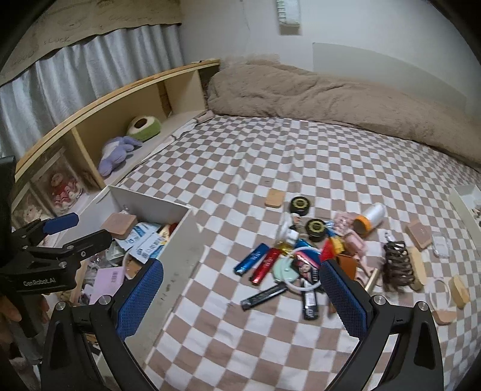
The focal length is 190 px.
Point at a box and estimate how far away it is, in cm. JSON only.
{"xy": [181, 254], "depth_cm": 27.7}
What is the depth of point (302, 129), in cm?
69.4
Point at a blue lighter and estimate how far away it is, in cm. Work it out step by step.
Location: (256, 255)
Endpoints: (235, 274), (267, 245)
Size in pixels = √((267 − 235)² + (274 − 245)²) = 43 px
Real size ≈ 8.1 cm
Distance from the camera = focal length × real size ÷ size in pixels = 190 × 8.1 ÷ 43 = 35.8 cm
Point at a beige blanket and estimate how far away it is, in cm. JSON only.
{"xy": [254, 88], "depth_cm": 76.7}
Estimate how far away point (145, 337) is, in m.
0.204
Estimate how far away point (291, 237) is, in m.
0.333
